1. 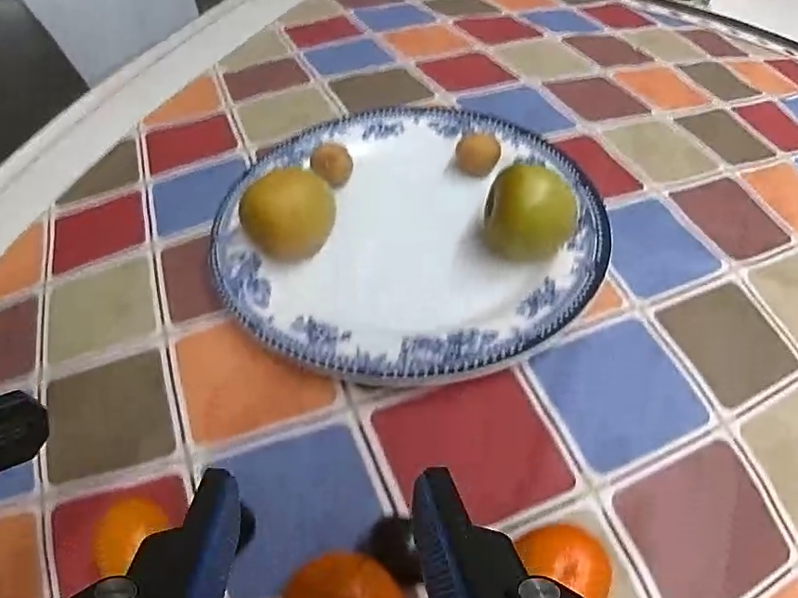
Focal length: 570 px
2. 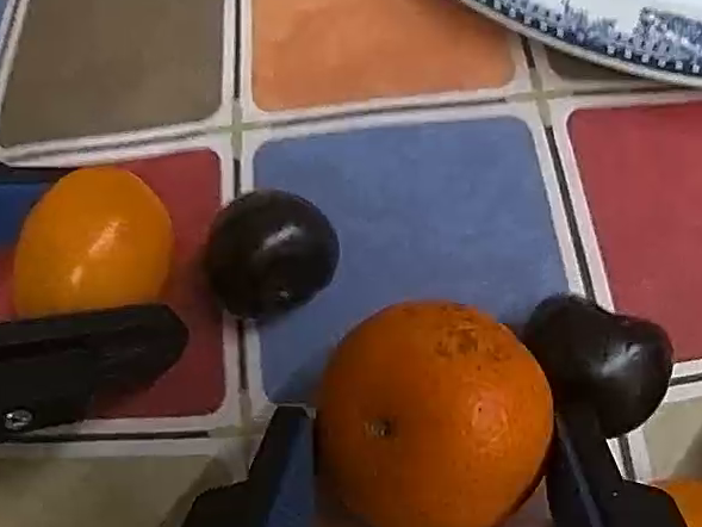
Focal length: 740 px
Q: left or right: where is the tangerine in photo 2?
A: left
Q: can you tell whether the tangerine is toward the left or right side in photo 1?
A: left
